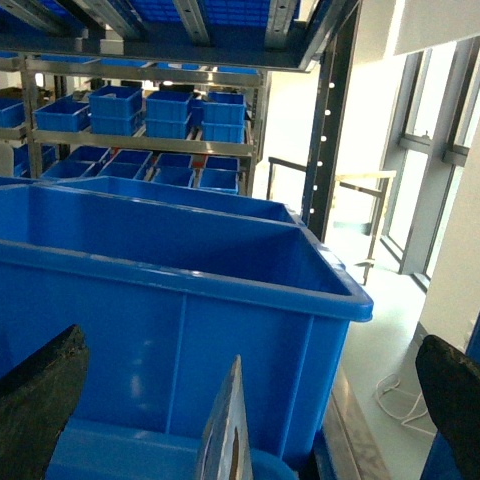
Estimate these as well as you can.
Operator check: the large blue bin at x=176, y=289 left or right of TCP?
left
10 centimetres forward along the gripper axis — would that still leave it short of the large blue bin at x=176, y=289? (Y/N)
Y
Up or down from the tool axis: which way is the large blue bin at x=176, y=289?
down
